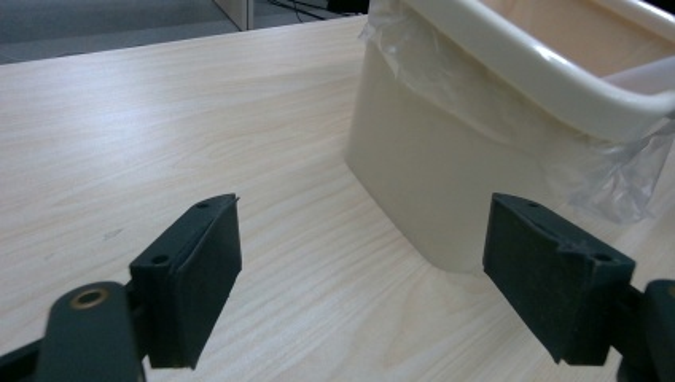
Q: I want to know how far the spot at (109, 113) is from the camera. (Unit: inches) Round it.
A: 11 in.
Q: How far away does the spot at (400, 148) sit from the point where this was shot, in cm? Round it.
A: 22 cm.
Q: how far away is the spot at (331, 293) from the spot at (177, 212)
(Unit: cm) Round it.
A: 11 cm.
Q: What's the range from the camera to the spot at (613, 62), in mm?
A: 232 mm.
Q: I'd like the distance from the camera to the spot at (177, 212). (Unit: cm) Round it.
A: 23 cm.
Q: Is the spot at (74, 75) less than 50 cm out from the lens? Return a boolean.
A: True
